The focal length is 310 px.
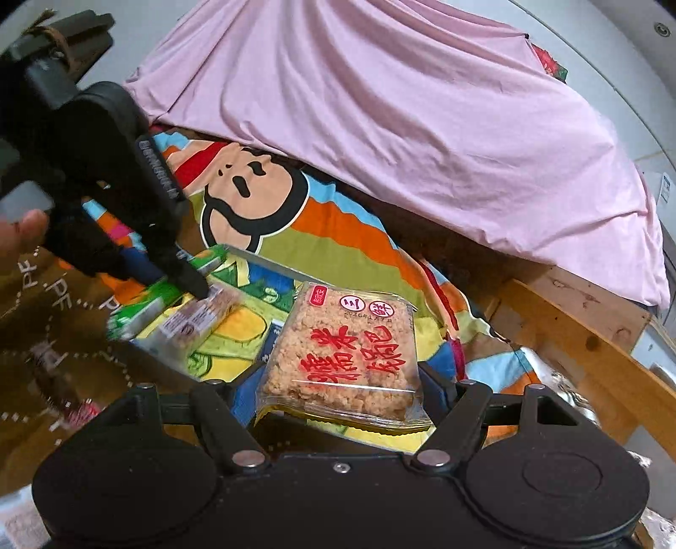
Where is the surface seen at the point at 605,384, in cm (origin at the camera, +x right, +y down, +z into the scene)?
(34.7, 12.3, 29.1)

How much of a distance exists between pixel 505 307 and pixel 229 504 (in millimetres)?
673

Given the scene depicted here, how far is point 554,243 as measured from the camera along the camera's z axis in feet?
1.71

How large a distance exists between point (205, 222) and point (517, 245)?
1.852 feet

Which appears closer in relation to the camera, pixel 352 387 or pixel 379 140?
pixel 352 387

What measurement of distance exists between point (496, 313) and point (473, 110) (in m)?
0.44

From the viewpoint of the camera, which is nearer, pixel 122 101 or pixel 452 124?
pixel 122 101

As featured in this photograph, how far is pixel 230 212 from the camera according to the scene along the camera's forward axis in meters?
0.48

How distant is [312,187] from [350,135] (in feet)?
0.48

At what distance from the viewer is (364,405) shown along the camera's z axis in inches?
4.73

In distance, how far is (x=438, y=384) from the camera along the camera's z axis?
10.6 centimetres

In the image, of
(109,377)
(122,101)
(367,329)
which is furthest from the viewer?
(109,377)

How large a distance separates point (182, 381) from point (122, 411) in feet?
0.57

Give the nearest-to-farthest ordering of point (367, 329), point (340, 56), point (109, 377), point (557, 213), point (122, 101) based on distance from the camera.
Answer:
point (122, 101) → point (367, 329) → point (109, 377) → point (557, 213) → point (340, 56)

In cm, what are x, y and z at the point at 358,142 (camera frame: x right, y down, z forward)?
(3.6, -30.8, 60.4)

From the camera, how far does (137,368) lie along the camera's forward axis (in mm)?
228

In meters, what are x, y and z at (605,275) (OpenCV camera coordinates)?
(0.545, -0.033, 0.482)

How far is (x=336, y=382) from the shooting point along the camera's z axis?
0.13 metres

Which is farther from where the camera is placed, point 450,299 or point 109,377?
point 450,299

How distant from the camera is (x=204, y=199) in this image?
467 mm

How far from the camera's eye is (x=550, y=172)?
515mm

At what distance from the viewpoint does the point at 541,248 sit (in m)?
0.53

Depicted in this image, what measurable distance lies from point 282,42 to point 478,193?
659 millimetres
